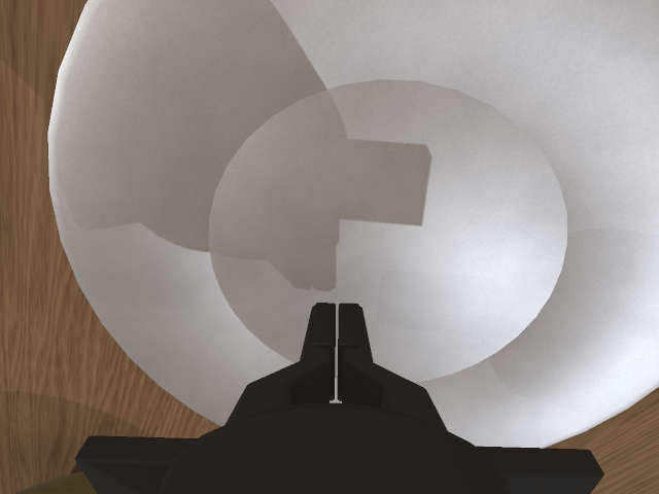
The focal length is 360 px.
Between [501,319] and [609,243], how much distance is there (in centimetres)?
4.6

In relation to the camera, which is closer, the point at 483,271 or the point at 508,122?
the point at 508,122

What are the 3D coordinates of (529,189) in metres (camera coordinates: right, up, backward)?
(0.066, 0.019, -0.118)

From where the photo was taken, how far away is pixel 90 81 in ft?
0.336

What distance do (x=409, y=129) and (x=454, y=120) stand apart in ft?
0.044

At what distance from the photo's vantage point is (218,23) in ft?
0.312

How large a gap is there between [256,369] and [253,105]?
0.118m

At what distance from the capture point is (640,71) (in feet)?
0.299

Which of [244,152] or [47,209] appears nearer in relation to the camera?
[244,152]

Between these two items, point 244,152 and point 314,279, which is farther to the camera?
point 314,279

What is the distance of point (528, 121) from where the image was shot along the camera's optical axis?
107 millimetres

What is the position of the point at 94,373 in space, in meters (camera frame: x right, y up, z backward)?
(-0.129, -0.069, -0.197)

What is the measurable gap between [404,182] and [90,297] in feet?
0.426

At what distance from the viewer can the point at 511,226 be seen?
0.125 metres

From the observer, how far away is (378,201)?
125 millimetres

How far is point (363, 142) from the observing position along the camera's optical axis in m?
0.115

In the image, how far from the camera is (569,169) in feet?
0.367
